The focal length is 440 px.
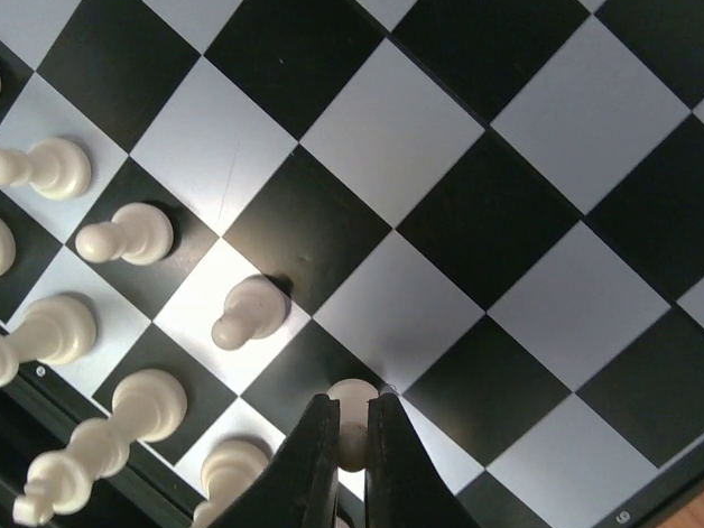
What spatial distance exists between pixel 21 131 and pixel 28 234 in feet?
0.089

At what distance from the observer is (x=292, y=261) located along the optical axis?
0.113 metres

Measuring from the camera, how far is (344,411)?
10.1 centimetres

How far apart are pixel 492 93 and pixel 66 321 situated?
0.399ft

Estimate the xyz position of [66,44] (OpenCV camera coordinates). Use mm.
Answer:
(-71, -55, 109)

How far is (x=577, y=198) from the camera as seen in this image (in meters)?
0.104

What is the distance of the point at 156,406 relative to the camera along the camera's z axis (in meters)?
0.114

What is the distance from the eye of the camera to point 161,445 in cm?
12.7

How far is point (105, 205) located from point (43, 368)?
0.053 metres

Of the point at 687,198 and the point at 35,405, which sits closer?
the point at 687,198

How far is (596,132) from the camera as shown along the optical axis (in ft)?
0.330

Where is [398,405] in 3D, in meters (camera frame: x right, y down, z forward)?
(0.009, 0.026, 0.081)

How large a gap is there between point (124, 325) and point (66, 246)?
0.027 metres

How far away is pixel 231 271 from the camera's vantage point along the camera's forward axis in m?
0.115

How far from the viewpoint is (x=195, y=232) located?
0.374 feet

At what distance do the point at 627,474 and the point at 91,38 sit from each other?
17.8cm

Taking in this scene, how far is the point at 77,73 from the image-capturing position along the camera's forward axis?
110 millimetres

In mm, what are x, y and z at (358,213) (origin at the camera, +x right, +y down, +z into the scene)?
(2, -13, 109)

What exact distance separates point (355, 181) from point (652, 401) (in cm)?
9.4

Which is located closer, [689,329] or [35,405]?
[689,329]
